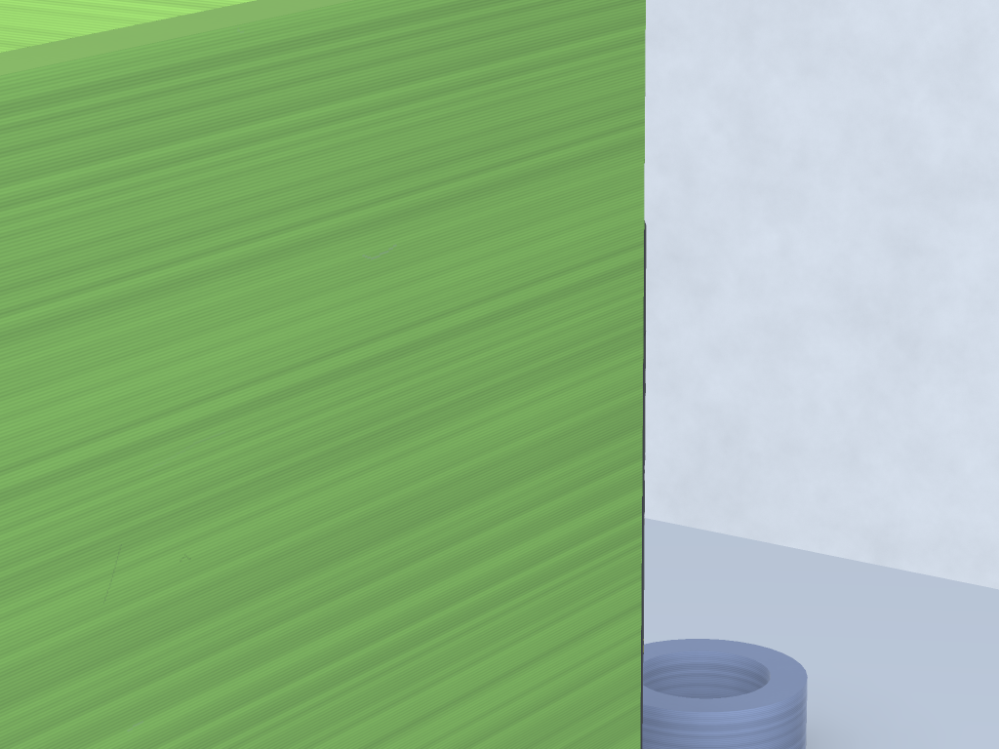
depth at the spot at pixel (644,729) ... 75 centimeters
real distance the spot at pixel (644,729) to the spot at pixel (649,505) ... 260 centimeters
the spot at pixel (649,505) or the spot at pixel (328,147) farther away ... The spot at pixel (649,505)
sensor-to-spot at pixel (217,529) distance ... 44 centimeters
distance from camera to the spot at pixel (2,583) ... 41 centimeters
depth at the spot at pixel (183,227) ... 43 centimeters
